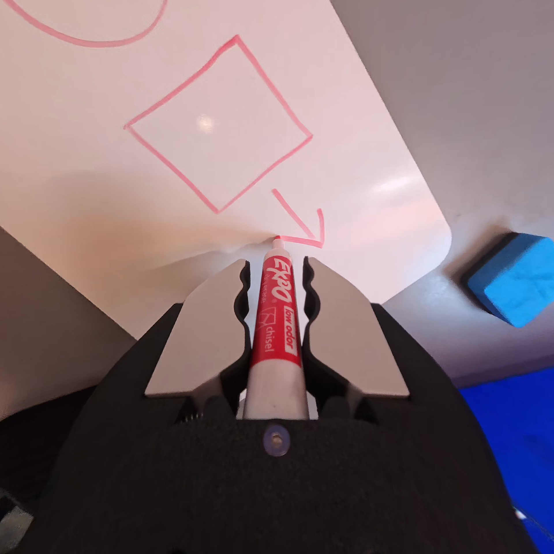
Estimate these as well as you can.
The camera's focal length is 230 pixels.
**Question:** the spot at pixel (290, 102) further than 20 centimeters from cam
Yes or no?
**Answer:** No.

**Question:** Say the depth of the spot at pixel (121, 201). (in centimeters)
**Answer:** 14.7

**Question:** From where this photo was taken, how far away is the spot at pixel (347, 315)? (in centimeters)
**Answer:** 8.8

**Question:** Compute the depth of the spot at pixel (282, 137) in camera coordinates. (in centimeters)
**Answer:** 14.0

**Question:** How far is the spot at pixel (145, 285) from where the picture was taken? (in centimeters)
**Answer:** 16.6

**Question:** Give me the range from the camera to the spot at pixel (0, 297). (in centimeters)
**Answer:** 16.4

